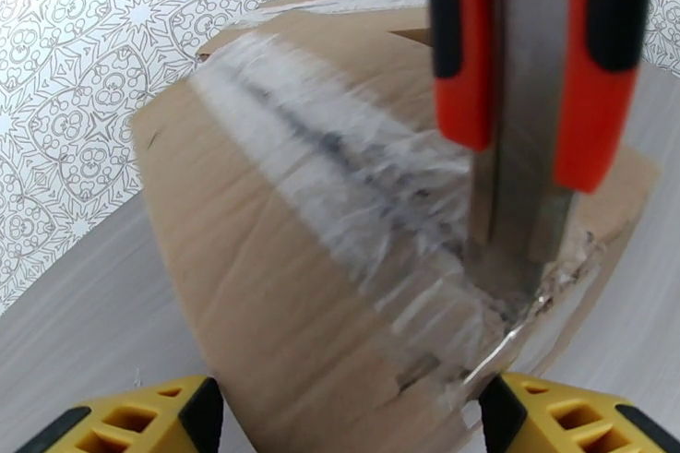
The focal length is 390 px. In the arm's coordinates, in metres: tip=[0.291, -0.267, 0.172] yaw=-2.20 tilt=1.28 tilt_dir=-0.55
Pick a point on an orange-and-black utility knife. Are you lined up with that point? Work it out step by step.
Orange-and-black utility knife: at (528, 83)
Going straight down, the gripper lands at: (357, 402)
Gap right in the picture ≈ 0.039 m
Gap up in the picture ≈ 0.015 m
Picture right, in the arm's axes = (cos(yaw), sin(yaw)) = (cos(-2.20), sin(-2.20)) = (-0.589, -0.808)
Picture up, in the arm's axes = (-sin(yaw), cos(yaw)) = (0.808, -0.589)
Move = gap right × picture right + gap up × picture up = 0.039 × (-0.589, -0.808) + 0.015 × (0.808, -0.589) = (-0.011, -0.040) m
Target = tip + move = (0.291, -0.267) + (-0.011, -0.040) = (0.280, -0.307) m
Length of the move = √((-0.011)² + (-0.040)²) = 0.041 m
Lined up (within 0.02 m)? 0.041 ≥ 0.02, so no
